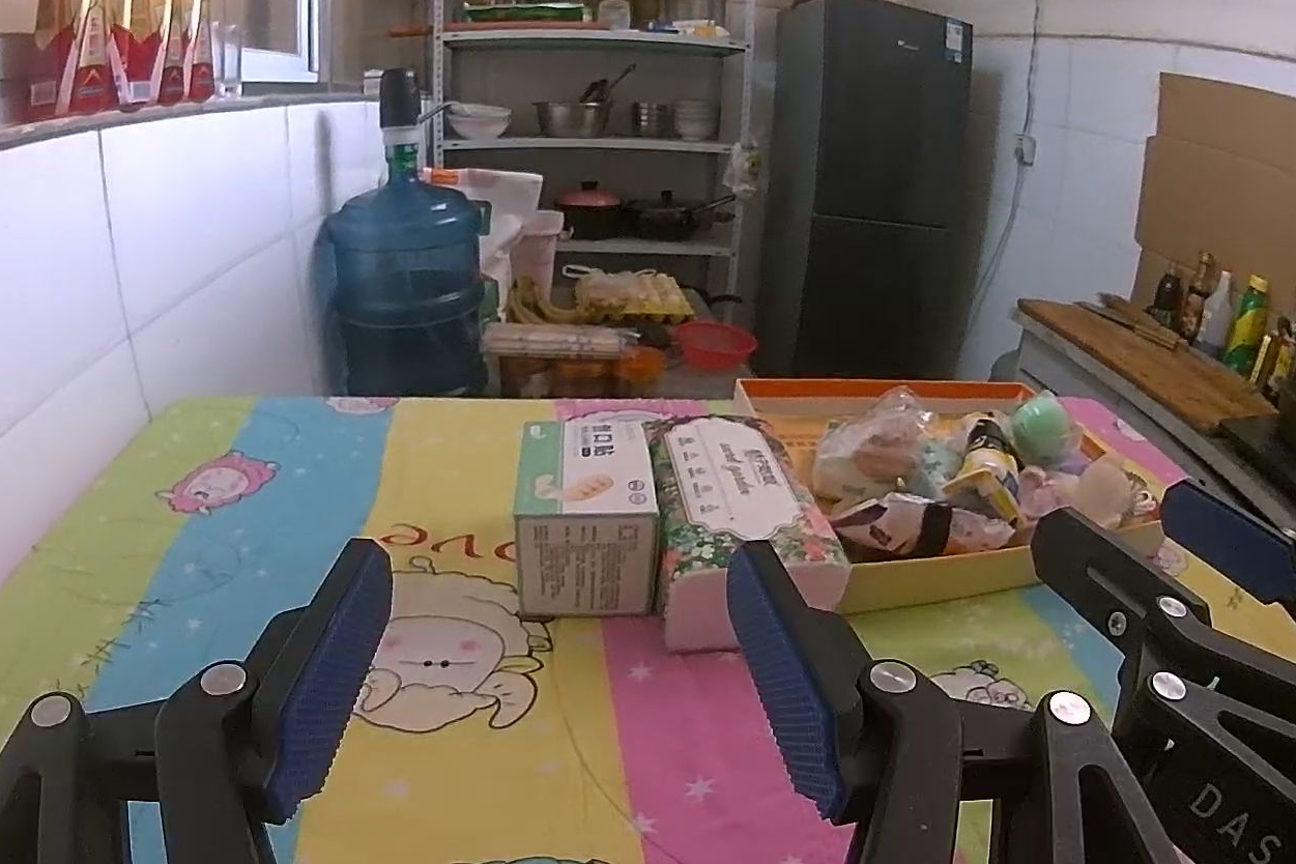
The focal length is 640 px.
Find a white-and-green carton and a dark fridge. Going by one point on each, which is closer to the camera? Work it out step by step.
White-and-green carton: at (584, 505), depth ~ 28.6 cm
Dark fridge: at (861, 252), depth ~ 189.7 cm
Compare the depths: 28.6 < 189.7
Answer: white-and-green carton
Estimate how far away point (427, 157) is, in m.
1.910
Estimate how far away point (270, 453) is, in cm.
44.7
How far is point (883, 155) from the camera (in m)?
1.759
